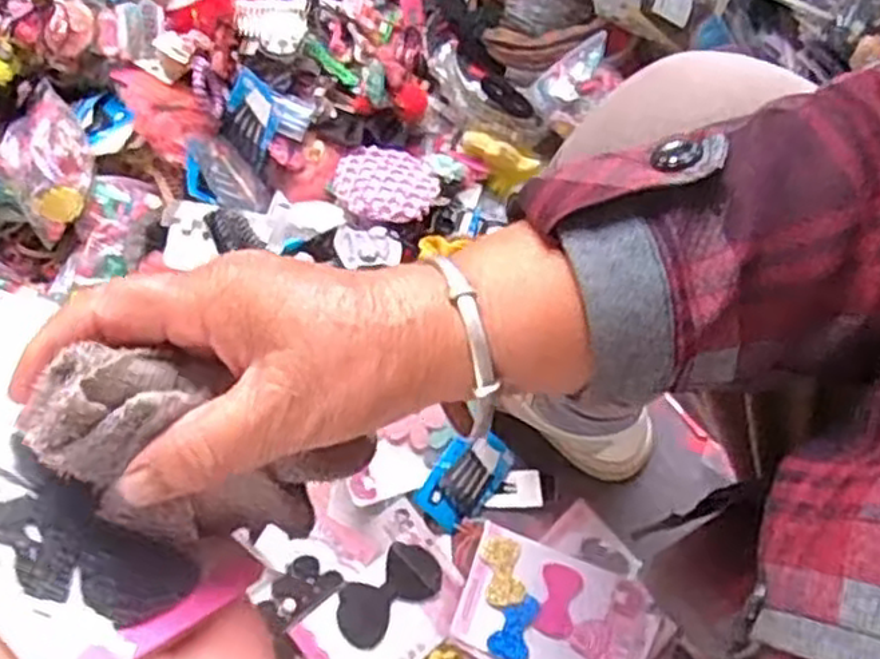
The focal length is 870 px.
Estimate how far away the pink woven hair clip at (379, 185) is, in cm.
83.7
